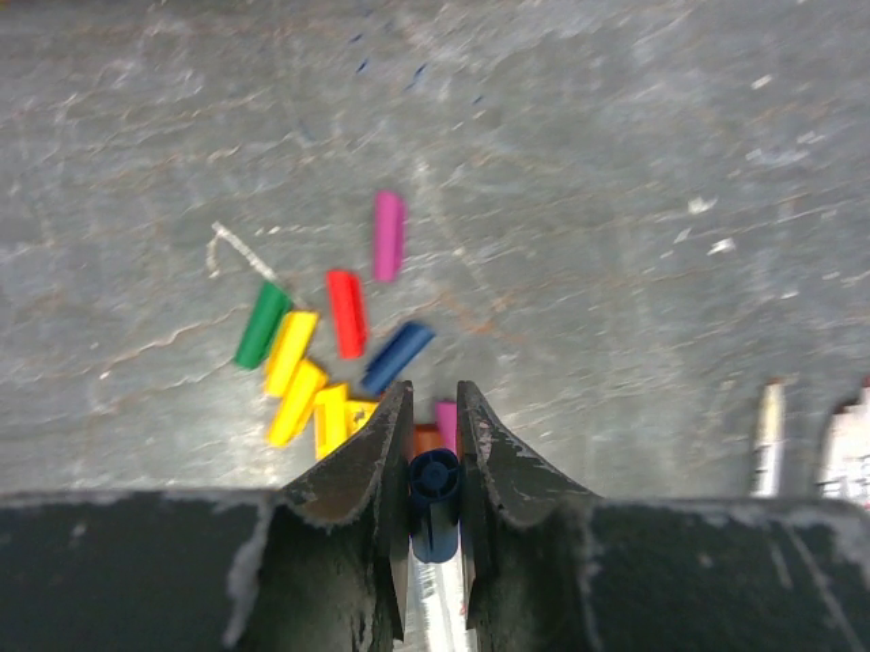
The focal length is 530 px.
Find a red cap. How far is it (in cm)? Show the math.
Pixel: (345, 291)
Opposite edges: (342, 270), (354, 357)
Apparent span = √((354 - 342)² + (357 - 270)²) = 88 px
Physical span ≈ 4.1 cm
Depth = focal length × physical span / apparent span = 530 × 4.1 / 88 = 24.7 cm
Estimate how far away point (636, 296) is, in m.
0.271
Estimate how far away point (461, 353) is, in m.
0.262
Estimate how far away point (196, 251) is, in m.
0.249
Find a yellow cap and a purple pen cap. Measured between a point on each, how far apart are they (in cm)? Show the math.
Yellow cap: pixel (309, 379), depth ≈ 24.5 cm
Purple pen cap: pixel (388, 203), depth ≈ 24.7 cm
Gap across the image ≈ 9.0 cm
Depth gap = 24.7 - 24.5 = 0.2 cm
Straight-line distance = √(gap across the image² + depth gap²) = √(9.0² + 0.2²) = 9.0 cm
